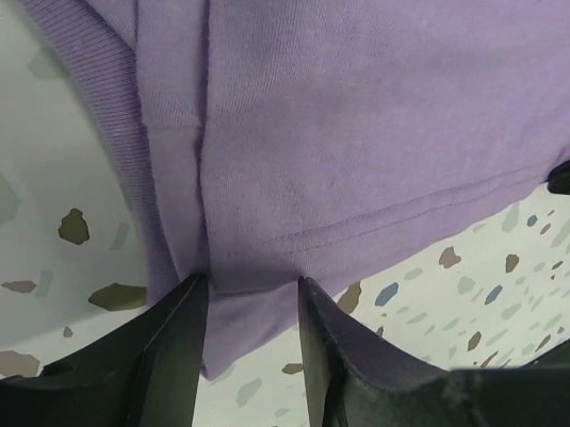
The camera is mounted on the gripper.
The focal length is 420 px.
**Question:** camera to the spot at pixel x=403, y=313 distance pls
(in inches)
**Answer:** It's about 9.2 inches away.

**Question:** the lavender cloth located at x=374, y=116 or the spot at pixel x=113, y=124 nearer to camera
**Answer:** The spot at pixel x=113, y=124 is closer to the camera.

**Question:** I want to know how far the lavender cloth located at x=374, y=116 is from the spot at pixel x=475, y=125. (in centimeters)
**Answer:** Around 5.1 centimeters, point to point.

